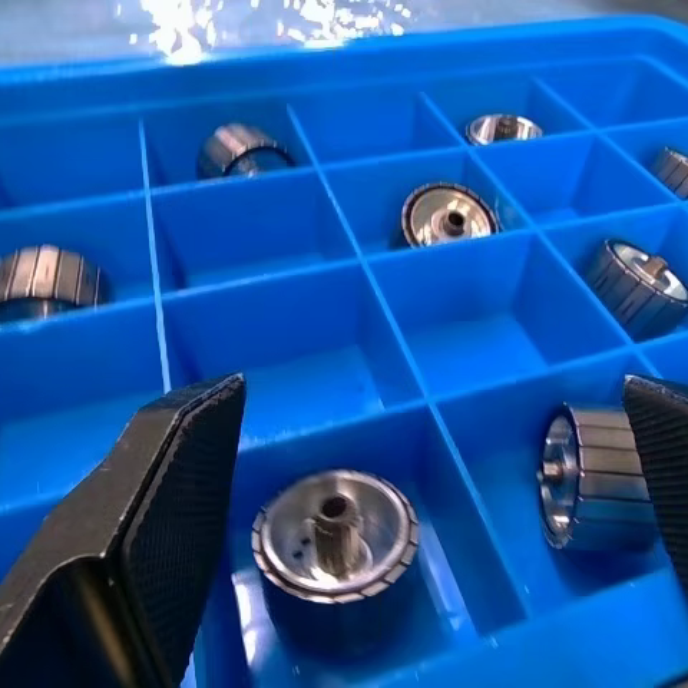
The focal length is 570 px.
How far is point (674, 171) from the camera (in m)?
0.211
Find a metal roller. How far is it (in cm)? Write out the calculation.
Position in the image: (596, 508)
Edge pixels: (596, 410), (596, 549)
Size in pixels = 549 - 410 = 139 px
Actual size: about 3.0 cm
Distance from the camera = focal length * actual size / size in pixels = 570 * 3.0 / 139 = 12.3 cm
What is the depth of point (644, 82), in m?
0.245
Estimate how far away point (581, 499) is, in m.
0.119
